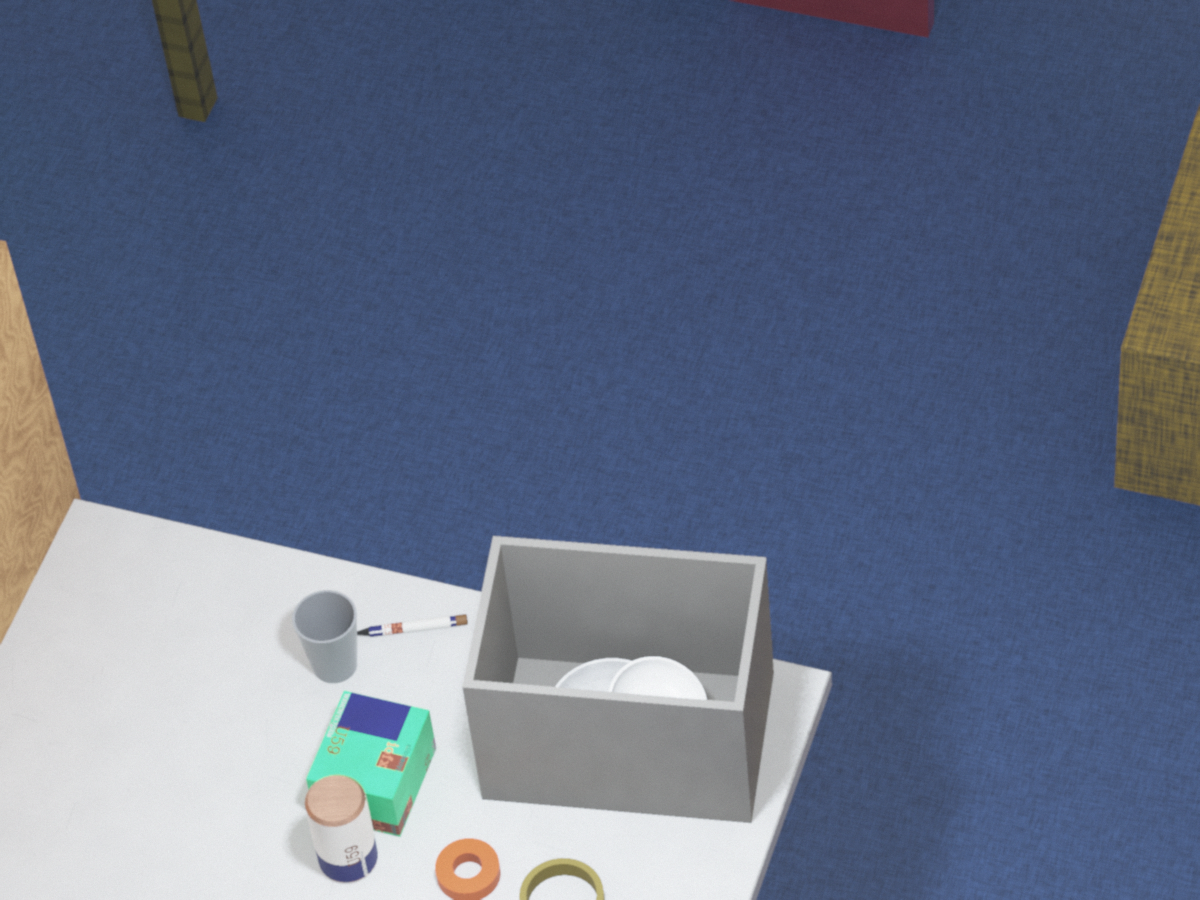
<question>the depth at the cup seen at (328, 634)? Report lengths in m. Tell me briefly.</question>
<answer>Looking through the camera, the cup seen at (328, 634) is about 4.50 meters away.</answer>
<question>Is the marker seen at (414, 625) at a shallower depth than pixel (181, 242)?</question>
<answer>yes</answer>
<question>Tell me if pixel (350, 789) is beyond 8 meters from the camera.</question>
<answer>no</answer>
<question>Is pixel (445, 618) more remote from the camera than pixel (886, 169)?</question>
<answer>no</answer>
